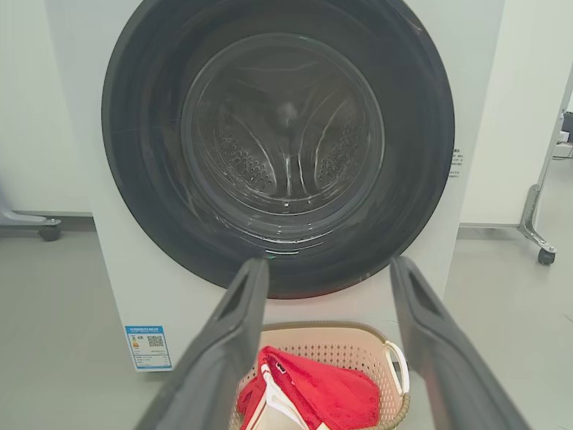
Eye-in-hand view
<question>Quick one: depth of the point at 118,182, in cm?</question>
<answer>52.2 cm</answer>
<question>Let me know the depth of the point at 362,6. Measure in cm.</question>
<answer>43.2 cm</answer>
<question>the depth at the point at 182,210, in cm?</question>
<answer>55.5 cm</answer>
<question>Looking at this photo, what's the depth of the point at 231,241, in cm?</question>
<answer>57.1 cm</answer>
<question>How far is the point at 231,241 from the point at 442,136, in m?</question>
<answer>0.346 m</answer>
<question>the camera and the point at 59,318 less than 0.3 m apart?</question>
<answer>No</answer>
